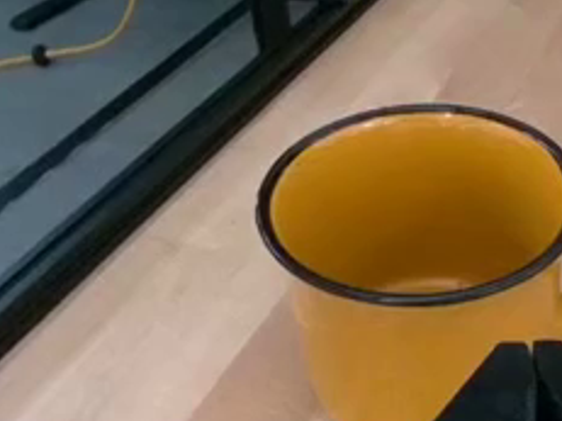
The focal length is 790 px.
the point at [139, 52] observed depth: 258.0 centimeters
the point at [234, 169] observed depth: 46.5 centimeters
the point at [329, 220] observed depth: 30.4 centimeters
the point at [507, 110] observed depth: 47.8 centimeters
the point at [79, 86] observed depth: 244.5 centimeters
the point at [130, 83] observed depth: 242.1 centimeters
